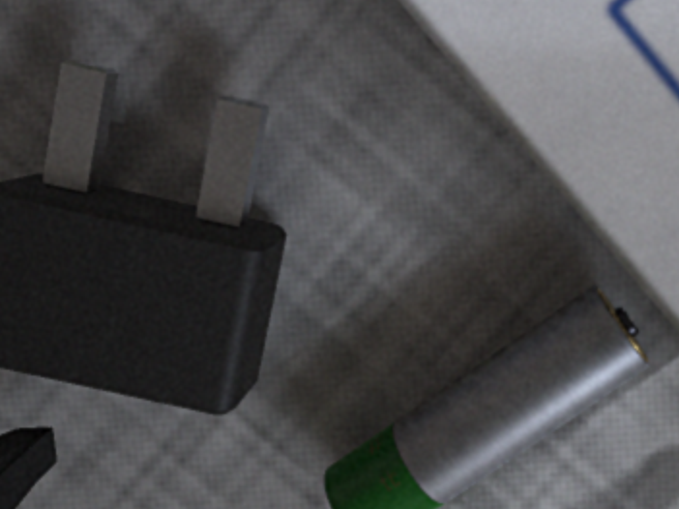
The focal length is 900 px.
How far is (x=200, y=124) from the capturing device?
0.465 ft

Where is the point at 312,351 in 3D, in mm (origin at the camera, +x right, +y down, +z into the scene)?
(-4, 15, 146)

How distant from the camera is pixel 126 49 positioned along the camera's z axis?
142mm

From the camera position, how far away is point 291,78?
5.43 inches

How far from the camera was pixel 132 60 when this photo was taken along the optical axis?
0.465 feet

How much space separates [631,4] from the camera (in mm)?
68

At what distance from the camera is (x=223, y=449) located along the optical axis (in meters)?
0.152

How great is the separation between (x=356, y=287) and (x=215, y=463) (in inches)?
1.45

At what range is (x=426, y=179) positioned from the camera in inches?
5.40

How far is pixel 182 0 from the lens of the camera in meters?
0.138

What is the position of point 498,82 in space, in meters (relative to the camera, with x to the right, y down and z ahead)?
(0.013, -0.014, 0.071)
